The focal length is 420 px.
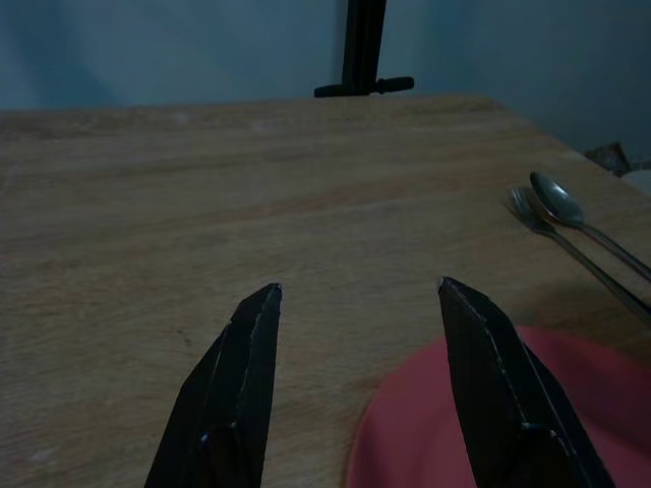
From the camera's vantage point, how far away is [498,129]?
512 millimetres

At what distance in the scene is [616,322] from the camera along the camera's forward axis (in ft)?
0.91

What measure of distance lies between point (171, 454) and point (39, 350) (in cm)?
21.7

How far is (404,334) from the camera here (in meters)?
0.26

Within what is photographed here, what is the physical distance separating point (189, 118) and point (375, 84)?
524 millimetres

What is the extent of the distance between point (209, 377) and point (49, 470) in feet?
0.55

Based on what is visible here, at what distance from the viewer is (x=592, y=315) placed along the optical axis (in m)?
0.28

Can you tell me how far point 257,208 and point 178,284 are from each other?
0.10 meters

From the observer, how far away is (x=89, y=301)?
25.6 cm

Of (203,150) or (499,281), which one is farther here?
(203,150)

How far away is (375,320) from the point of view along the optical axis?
0.26 metres

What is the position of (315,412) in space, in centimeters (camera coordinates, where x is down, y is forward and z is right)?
(8.9, 21.4, -0.6)

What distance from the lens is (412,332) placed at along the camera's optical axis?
0.846ft

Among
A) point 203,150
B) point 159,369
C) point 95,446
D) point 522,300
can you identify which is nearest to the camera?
point 95,446

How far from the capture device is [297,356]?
0.782 feet

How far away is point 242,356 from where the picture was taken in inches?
3.08

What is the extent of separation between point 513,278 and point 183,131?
34.6 centimetres

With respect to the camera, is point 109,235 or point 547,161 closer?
point 109,235

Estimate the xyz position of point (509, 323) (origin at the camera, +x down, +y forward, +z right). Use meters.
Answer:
(0.017, 0.085, 0.038)

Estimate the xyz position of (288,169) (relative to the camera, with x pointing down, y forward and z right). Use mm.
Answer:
(-69, 395, -37)

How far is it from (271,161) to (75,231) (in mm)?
179

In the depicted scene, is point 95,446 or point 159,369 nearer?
point 95,446

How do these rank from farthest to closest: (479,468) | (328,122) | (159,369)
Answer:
(328,122), (159,369), (479,468)
